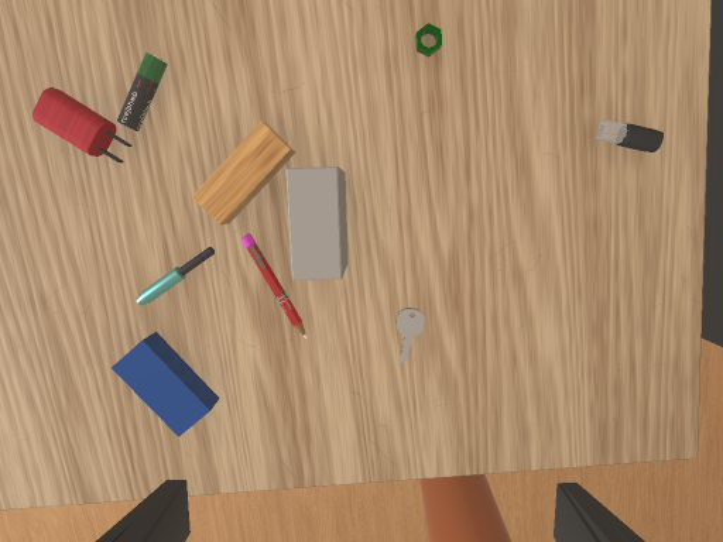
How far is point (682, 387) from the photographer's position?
0.329 metres

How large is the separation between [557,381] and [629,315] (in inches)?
2.80

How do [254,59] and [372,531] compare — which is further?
[372,531]

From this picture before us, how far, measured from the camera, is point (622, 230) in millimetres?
311

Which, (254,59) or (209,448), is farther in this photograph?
(209,448)

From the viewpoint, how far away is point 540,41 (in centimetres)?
29.1

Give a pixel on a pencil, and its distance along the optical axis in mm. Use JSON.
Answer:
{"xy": [273, 282], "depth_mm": 317}

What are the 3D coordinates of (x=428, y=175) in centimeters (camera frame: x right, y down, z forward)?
(4.7, -6.7, 30.8)

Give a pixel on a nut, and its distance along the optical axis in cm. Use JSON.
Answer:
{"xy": [431, 31], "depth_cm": 28.7}

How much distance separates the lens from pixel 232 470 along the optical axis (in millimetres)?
352

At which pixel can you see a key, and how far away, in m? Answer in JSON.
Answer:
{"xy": [408, 328], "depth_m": 0.324}

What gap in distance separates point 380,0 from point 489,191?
0.146 meters

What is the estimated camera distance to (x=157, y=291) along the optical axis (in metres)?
0.318

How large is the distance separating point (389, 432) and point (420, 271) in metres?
0.130

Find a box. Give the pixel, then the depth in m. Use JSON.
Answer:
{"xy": [317, 222], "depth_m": 0.249}

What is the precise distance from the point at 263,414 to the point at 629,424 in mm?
282

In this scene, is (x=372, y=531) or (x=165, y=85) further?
(x=372, y=531)

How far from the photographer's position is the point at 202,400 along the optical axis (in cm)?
32.3

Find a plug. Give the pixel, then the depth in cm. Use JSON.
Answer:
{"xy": [172, 278], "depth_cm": 31.6}

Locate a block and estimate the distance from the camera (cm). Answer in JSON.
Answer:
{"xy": [243, 174], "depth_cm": 29.1}

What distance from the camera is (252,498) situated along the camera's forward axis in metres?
1.329

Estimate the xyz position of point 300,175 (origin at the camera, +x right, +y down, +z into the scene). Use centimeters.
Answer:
(-3.4, -5.3, 24.5)

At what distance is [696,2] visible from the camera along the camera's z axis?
284 millimetres
